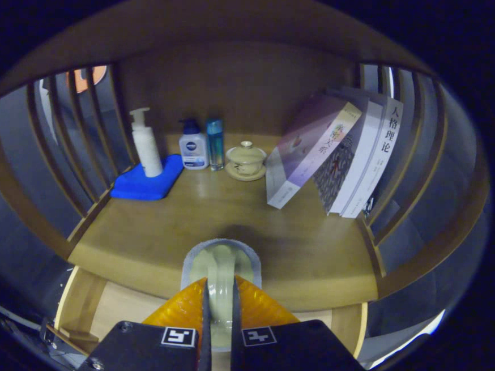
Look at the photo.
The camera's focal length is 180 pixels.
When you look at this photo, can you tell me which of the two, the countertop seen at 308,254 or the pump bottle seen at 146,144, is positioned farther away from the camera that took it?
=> The pump bottle.
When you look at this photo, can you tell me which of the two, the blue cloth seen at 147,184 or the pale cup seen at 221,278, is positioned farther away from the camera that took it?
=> The blue cloth.
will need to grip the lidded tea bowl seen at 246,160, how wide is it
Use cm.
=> About 7.2 cm.
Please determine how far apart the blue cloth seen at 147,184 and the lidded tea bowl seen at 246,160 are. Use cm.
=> About 20.7 cm.
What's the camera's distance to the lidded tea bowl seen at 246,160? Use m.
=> About 0.343 m.
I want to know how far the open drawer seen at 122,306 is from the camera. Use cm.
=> About 28.0 cm.
